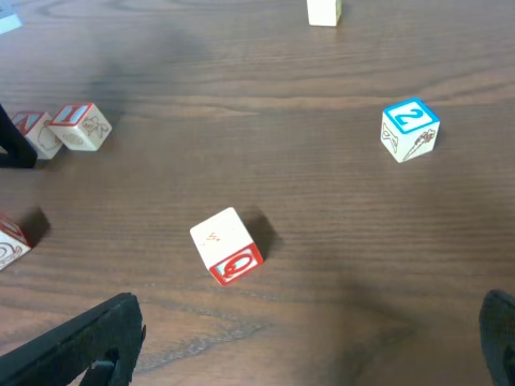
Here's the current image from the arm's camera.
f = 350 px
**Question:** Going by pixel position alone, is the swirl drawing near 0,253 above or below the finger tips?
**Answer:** above

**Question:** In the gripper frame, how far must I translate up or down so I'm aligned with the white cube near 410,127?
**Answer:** up: 0.5 inches

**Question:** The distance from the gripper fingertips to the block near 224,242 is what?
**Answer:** 4.8 inches

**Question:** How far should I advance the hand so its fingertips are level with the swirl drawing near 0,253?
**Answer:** 4.8 inches

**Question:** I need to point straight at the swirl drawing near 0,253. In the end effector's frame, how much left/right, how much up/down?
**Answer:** left: 8.2 inches, then down: 2.5 inches

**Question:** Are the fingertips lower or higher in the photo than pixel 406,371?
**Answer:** higher

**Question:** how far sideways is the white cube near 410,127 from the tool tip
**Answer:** right: 2.8 inches

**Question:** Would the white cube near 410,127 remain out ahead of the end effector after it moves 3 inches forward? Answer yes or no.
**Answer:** yes

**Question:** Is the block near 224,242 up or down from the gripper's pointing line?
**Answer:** down

